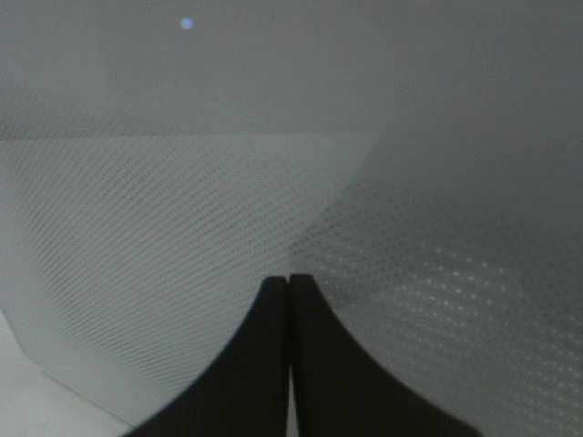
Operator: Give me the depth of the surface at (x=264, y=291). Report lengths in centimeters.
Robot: 10.5cm or so.
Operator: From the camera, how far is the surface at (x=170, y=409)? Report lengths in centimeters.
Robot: The camera is 6.6cm from the surface at (x=170, y=409).
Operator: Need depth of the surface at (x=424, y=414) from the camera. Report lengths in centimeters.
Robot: The surface at (x=424, y=414) sits about 6.2cm away.
